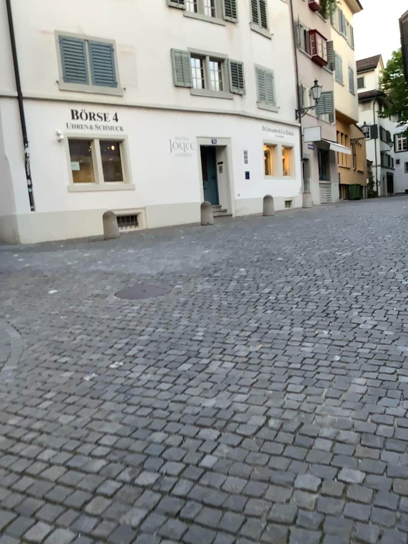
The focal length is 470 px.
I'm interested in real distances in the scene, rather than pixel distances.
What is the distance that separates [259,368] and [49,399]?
1.47 m

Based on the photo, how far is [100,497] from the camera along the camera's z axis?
2169 mm

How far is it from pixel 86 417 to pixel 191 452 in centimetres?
82

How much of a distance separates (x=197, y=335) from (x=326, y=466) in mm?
2192

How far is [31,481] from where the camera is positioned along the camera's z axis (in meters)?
2.35

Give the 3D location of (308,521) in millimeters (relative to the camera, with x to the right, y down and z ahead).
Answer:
(409, 979, 1867)

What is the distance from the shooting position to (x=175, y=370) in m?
3.51

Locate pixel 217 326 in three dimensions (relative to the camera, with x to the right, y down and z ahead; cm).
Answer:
(13, 52, 448)

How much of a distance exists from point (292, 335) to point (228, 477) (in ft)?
6.40

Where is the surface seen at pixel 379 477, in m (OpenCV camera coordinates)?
(0.77, 0.90, 2.09)

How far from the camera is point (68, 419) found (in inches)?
115

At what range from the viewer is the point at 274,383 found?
123 inches

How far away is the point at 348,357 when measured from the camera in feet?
11.2

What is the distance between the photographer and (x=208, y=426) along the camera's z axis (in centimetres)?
267

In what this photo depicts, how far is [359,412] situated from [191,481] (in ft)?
3.41

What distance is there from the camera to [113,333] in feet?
15.1

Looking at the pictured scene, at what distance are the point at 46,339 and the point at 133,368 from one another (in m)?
1.36

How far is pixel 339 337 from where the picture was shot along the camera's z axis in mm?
3823
